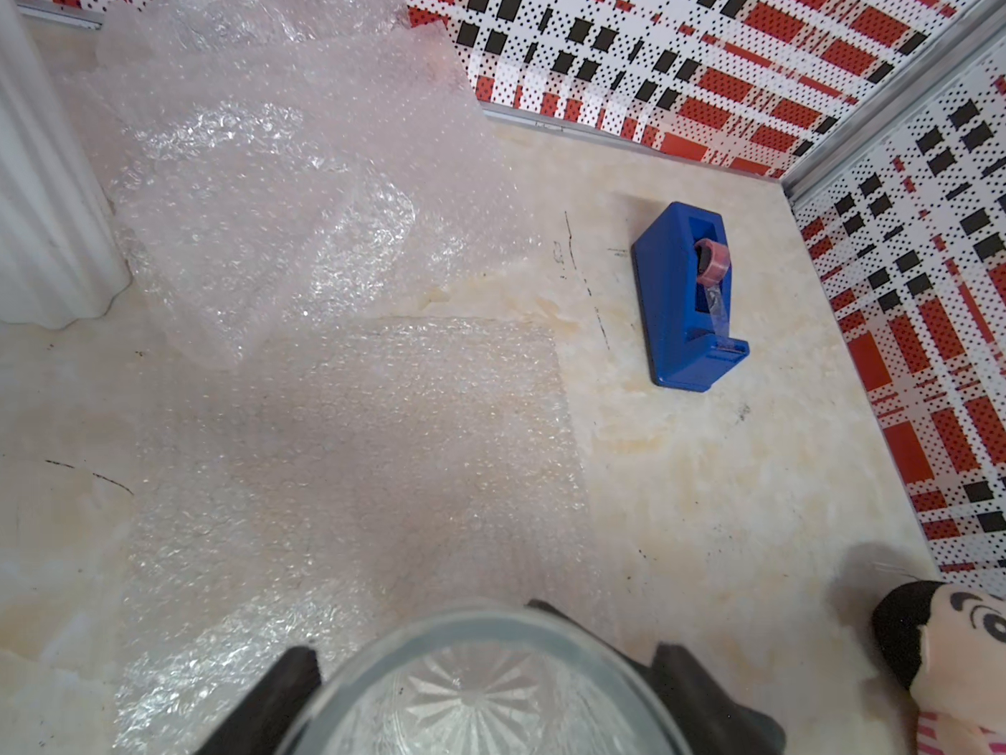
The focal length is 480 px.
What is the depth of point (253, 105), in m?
0.292
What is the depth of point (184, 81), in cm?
28.0
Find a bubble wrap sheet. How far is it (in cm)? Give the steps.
Location: (363, 489)
Endpoints: (127, 590), (583, 488)
Span in pixels = sqrt((583 - 127)^2 + (590 - 488)^2) = 467 px
True span: about 29.6 cm
Distance = focal length * true span / span in pixels = 480 * 29.6 / 467 = 30.4 cm
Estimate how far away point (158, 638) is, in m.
0.257
